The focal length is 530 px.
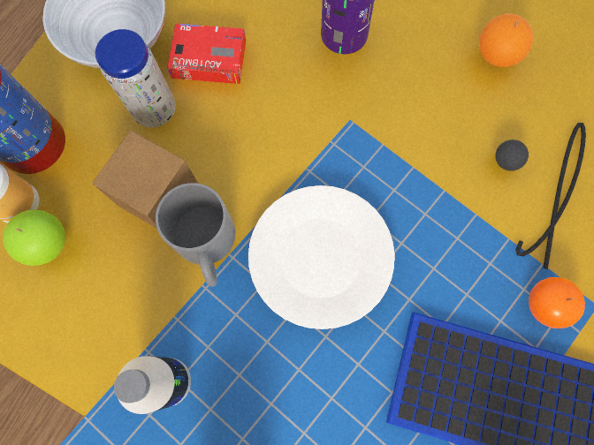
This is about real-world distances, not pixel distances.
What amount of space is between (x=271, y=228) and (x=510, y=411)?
34.8 centimetres

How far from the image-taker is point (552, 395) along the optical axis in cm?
60.3

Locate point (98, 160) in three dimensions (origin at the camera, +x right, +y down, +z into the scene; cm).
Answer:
(-26.2, -8.2, 70.6)

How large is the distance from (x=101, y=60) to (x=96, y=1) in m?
0.226

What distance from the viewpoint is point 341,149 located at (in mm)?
704

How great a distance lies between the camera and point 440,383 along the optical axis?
0.608 m

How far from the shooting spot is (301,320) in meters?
0.626

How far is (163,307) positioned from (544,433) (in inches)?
18.27

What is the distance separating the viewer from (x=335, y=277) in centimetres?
65.5

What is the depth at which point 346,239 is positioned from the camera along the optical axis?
0.668 m

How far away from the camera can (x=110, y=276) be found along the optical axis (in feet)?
2.182

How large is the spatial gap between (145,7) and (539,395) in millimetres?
718

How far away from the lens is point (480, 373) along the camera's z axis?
61.3cm

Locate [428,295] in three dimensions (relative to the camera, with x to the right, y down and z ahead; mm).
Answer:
(161, 90, 652)

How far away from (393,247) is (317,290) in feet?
0.364

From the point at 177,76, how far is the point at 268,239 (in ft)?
0.868

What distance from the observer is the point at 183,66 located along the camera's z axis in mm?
711

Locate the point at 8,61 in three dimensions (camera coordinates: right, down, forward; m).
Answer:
(-0.937, -0.524, 1.739)
